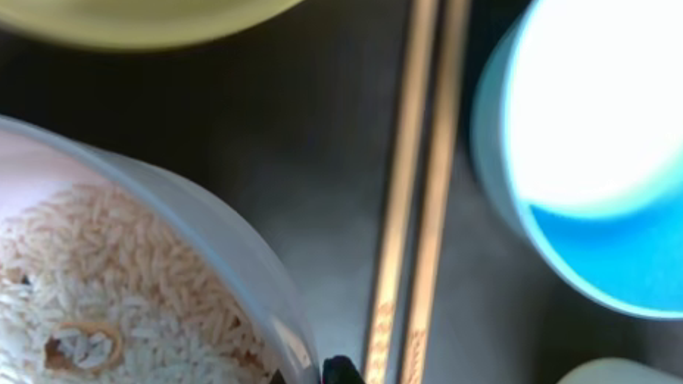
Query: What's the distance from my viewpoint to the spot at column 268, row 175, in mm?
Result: 170 millimetres.
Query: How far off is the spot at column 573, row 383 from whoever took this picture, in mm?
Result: 194 millimetres.
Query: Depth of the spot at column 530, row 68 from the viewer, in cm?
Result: 17.7 centimetres.
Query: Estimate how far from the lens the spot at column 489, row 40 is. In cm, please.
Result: 18.1 centimetres.
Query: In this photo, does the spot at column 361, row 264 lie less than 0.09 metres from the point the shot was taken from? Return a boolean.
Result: False
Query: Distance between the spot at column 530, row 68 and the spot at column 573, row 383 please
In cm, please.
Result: 12.5 centimetres.
